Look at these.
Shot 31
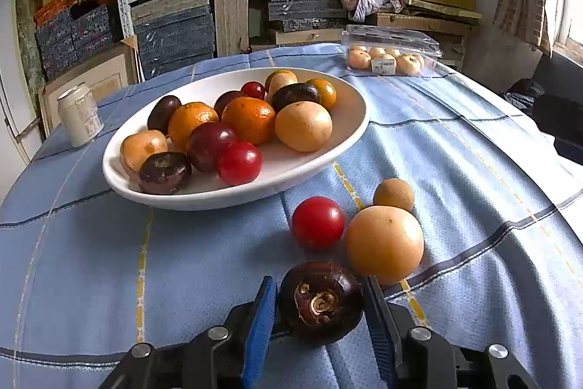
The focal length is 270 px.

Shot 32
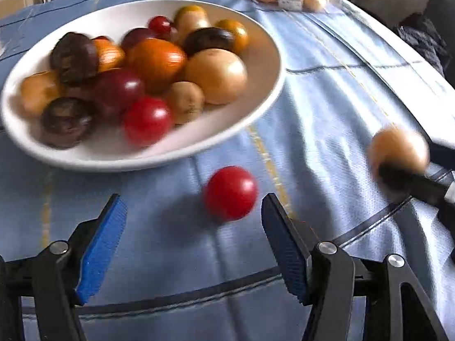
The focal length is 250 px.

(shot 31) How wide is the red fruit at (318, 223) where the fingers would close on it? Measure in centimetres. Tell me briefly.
Roughly 3.0 cm.
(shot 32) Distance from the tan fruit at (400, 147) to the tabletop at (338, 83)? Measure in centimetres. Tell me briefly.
Somewhere around 14.4 cm.
